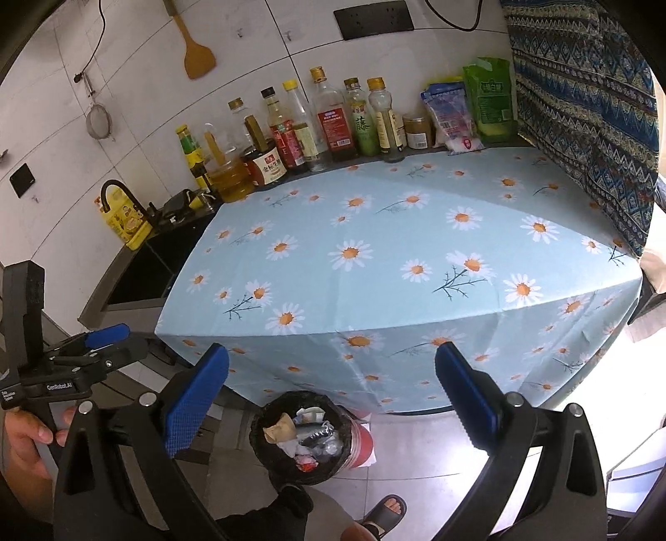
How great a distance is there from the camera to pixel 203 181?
0.652 meters

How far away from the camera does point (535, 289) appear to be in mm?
235

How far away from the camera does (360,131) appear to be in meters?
0.539

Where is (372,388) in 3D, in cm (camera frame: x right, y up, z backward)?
(8.2, -21.6, -45.1)

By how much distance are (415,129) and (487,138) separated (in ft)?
0.634

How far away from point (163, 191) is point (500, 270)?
1.008 meters

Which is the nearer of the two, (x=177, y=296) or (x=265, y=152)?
(x=177, y=296)

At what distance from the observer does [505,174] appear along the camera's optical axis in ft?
1.278

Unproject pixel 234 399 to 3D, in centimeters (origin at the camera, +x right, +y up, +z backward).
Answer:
(-50.9, -65.4, -117.6)

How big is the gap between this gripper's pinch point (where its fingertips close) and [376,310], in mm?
174

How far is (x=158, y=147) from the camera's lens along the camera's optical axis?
2.059 feet

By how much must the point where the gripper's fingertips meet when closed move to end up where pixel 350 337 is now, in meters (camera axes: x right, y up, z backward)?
(0.023, -0.037, -0.173)

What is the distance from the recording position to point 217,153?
54.7cm

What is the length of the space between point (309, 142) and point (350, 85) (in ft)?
0.562

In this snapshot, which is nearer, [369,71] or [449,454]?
[369,71]

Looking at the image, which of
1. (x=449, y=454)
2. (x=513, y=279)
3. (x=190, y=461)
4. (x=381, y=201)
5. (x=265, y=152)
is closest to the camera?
(x=513, y=279)

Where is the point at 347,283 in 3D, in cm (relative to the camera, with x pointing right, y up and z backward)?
(2.3, -0.9, -33.7)

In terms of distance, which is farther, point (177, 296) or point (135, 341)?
point (177, 296)

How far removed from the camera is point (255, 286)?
0.391 meters

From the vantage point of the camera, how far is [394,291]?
305 mm

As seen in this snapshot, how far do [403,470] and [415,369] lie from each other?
2.531 feet

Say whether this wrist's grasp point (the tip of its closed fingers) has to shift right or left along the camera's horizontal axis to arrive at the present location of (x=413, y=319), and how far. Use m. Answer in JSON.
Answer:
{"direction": "right", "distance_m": 0.092}

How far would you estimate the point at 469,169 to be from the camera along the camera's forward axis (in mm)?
430

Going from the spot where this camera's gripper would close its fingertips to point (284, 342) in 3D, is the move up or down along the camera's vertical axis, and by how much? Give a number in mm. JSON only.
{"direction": "down", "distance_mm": 52}

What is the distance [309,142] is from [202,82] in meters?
0.371

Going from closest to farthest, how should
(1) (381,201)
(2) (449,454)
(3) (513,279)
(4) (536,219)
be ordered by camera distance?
(3) (513,279) < (4) (536,219) < (1) (381,201) < (2) (449,454)

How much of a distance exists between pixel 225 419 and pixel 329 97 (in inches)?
56.18
